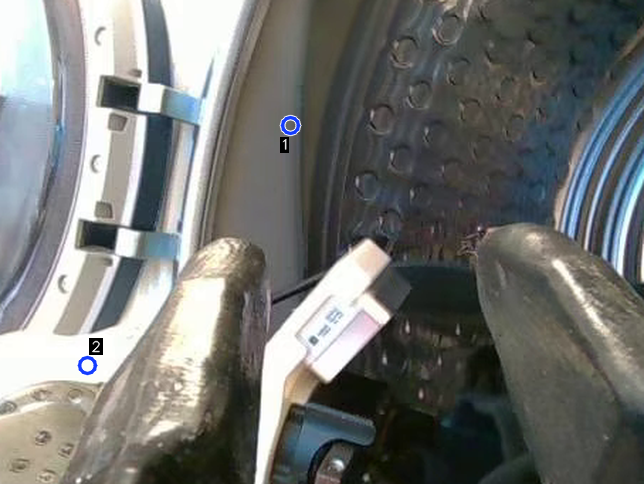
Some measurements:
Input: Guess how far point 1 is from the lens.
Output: Around 31.9 cm.
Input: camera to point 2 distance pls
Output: Around 22.6 cm.
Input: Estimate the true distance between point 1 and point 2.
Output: Around 16.4 cm.
